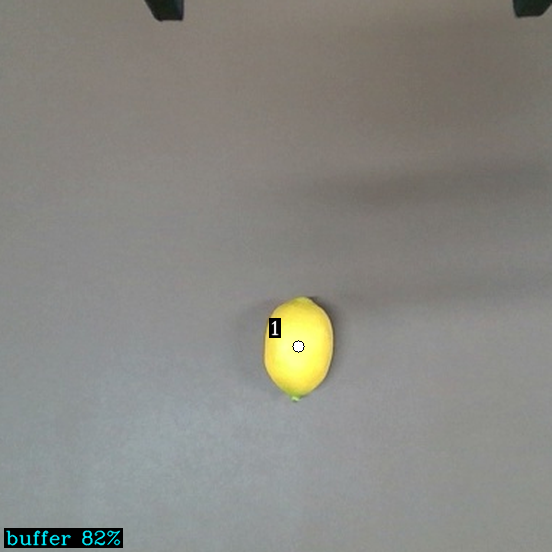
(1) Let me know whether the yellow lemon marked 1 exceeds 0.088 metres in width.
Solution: No.
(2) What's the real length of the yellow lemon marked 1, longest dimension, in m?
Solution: Measured end to end, the yellow lemon marked 1 is approximately 0.091 metres.
